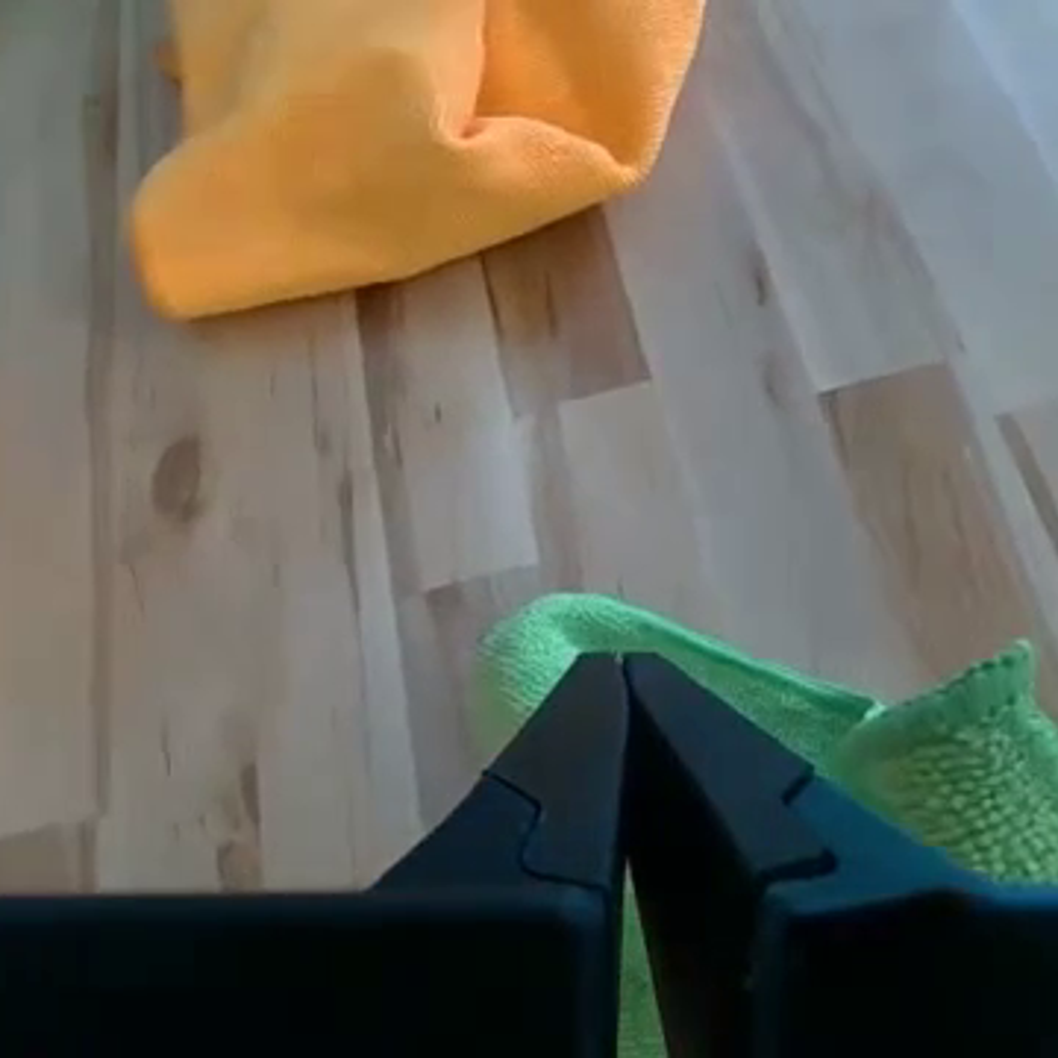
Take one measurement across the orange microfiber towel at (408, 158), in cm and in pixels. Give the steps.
True span ~ 15.6 cm
Edge pixels: (163, 158), (653, 158)
Span in the image = 653 - 163 = 490 px
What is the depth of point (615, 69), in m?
0.304
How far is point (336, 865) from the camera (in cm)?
24.7
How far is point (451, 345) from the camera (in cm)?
30.8
